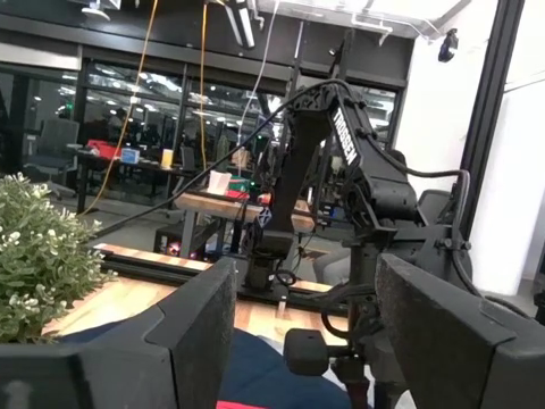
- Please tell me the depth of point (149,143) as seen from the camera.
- It's about 429.2 cm away.
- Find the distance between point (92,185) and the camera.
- Somewhere near 405.6 cm.
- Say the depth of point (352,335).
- About 39.3 cm from the camera.
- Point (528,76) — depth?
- 350.1 cm from the camera.
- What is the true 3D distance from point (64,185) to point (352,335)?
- Straight line: 447.0 cm.
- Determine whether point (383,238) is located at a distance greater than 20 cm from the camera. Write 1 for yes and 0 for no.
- 1
